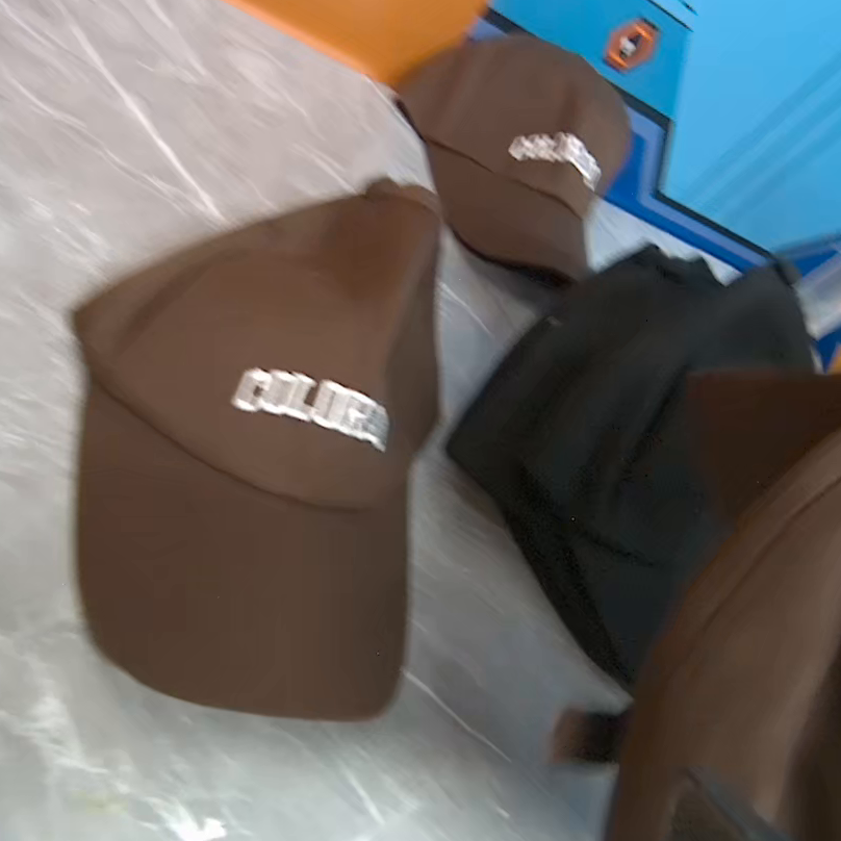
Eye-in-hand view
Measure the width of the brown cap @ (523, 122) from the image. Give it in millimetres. Best guess: 170 millimetres.
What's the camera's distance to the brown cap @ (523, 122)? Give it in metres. The camera is 0.543 metres from the brown cap @ (523, 122).
